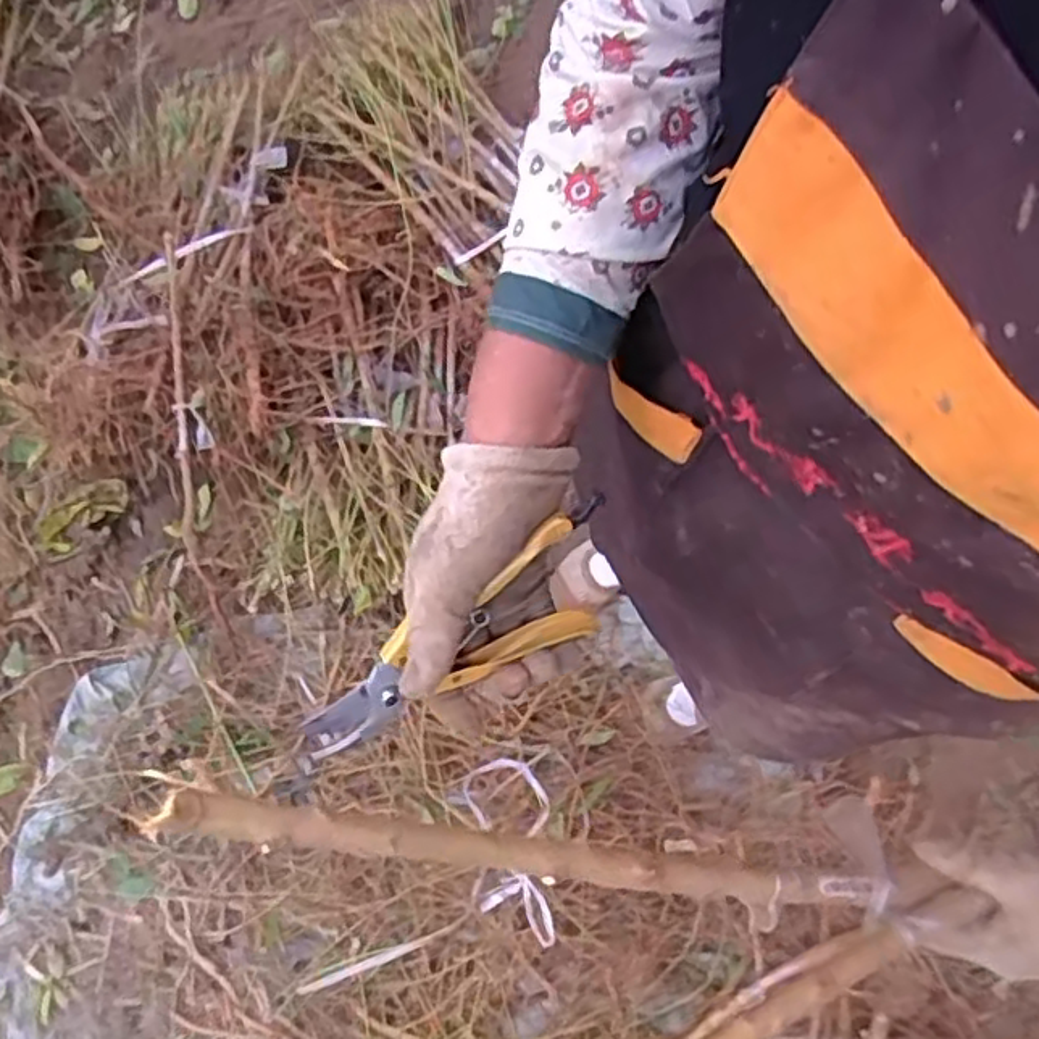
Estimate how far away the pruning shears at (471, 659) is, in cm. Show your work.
Edges: (305, 764), (601, 499)
Real size parallel to the image plane ≈ 20.4 cm
Size in the image = √((601 − 305)² + (764 − 499)²) = 397 px
Focal length ≈ 900 px
Depth = focal length × real size / size in the image = 900 × 20.4 / 397 = 46.2 cm
